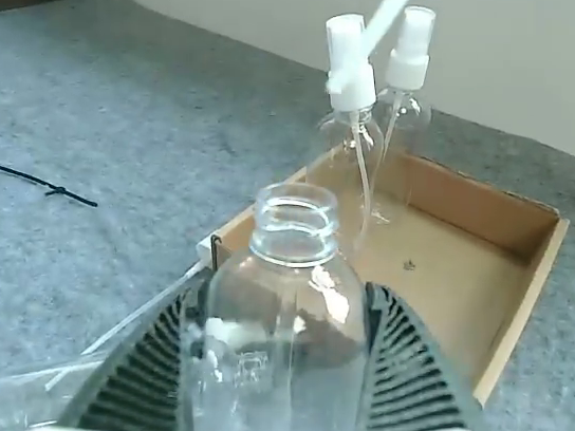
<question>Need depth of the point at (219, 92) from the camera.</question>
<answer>About 47.7 centimeters.</answer>
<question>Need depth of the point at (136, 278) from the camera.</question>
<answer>About 28.7 centimeters.</answer>
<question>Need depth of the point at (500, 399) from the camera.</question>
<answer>About 23.9 centimeters.</answer>
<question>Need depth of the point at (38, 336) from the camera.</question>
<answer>About 25.4 centimeters.</answer>
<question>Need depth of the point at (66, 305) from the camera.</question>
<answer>About 27.0 centimeters.</answer>
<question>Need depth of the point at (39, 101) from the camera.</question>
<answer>About 44.1 centimeters.</answer>
